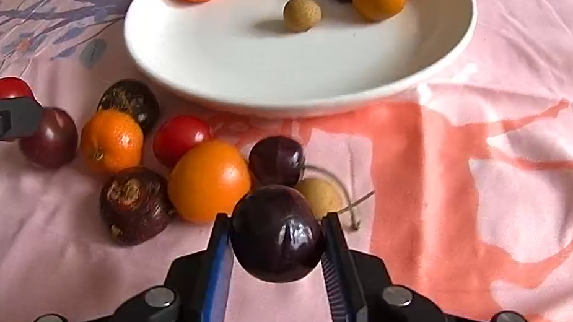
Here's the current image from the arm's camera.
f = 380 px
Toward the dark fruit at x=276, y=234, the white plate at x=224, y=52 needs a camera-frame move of 3.8 centimetres to the right, 8.3 centimetres down and 15.4 centimetres back.
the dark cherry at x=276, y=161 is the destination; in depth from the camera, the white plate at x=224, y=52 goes closer
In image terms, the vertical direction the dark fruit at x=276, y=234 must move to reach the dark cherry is up.
